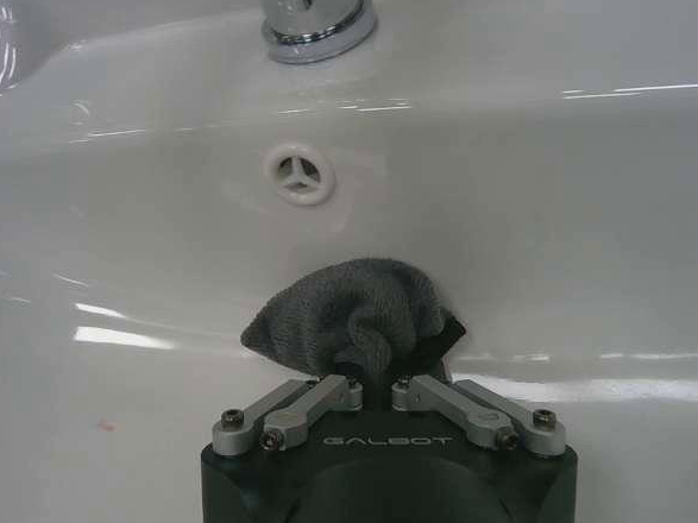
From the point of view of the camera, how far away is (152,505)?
20.3 cm

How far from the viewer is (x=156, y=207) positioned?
0.202m

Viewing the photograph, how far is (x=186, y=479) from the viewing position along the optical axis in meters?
0.207

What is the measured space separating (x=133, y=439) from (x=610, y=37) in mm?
254

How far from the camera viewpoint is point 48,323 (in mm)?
246

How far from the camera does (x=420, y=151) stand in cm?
15.8

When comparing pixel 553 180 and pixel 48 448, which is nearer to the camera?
pixel 553 180

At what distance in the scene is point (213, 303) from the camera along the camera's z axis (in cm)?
22.0

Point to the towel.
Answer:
[354, 321]

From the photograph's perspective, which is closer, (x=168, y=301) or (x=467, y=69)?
(x=467, y=69)

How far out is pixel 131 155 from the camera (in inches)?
7.48

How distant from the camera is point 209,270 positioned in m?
0.212

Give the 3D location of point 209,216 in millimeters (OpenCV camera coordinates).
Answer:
(-59, -19, 196)

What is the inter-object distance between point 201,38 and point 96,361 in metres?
0.170

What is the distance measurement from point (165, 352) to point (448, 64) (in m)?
0.187

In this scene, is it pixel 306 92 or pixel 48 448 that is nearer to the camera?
pixel 306 92

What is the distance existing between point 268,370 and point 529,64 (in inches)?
6.53

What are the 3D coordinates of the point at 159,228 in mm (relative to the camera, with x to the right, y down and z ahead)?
(-86, -15, 208)
